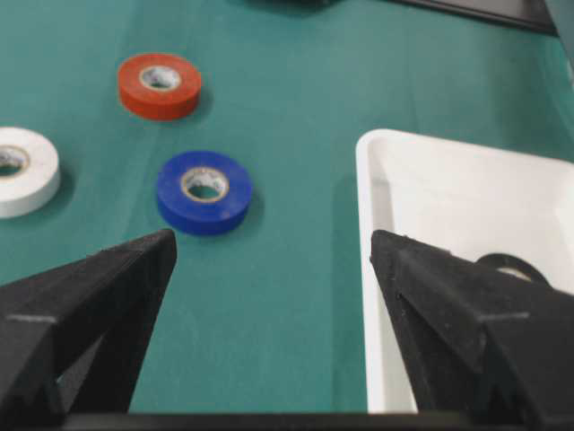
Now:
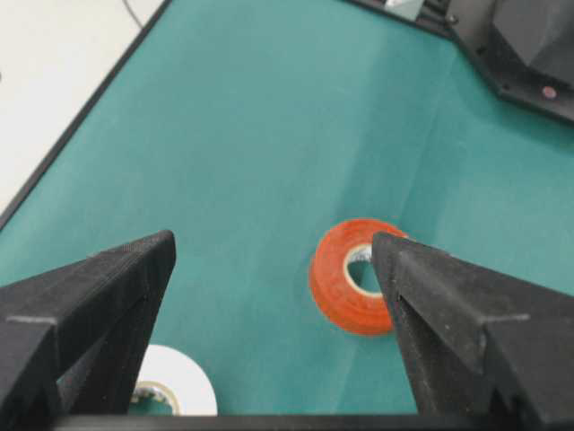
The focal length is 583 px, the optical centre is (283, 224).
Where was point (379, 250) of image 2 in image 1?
on the gripper
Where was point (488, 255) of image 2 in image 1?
[247, 76]
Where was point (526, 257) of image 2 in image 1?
[274, 75]
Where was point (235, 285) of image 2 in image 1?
[64, 103]
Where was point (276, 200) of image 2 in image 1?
[88, 59]
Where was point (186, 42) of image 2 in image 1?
out of view
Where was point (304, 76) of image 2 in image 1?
out of view
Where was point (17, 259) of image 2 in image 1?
out of view
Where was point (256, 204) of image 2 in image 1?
[74, 62]
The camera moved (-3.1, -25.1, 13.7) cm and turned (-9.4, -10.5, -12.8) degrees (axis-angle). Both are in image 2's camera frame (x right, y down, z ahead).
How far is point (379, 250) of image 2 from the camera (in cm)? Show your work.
Same point in image 1: it moves with the camera, so can't triangulate
Depth: about 14.8 cm
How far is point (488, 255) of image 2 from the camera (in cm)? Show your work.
Same point in image 1: (247, 76)
Lens distortion: small
Corrected for the turn = (247, 76) rotated by (9.4, 10.5, 12.8) degrees = (402, -25)
Disparity in y = -25 - 255 = -280 px
Pixels from centre = -25 - 224 = -249 px
Depth = (focal length * move down - pixels from centre * move ahead) / disparity = (583 * (-25.1) - (-249) * 13.7) / (-280) = (-14633.3 - (-3411.3)) / (-280) = -11222 / (-280) = 40.1 cm
